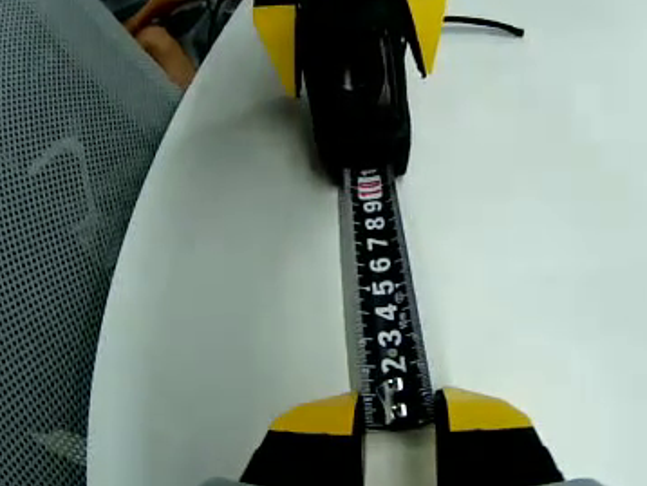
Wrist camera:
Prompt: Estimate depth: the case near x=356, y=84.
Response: ~14.9 cm

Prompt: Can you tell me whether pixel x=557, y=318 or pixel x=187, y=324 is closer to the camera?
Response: Pixel x=557, y=318

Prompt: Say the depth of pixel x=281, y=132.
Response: ~22.4 cm

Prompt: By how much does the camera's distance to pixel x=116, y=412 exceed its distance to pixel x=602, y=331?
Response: ~2.8 cm

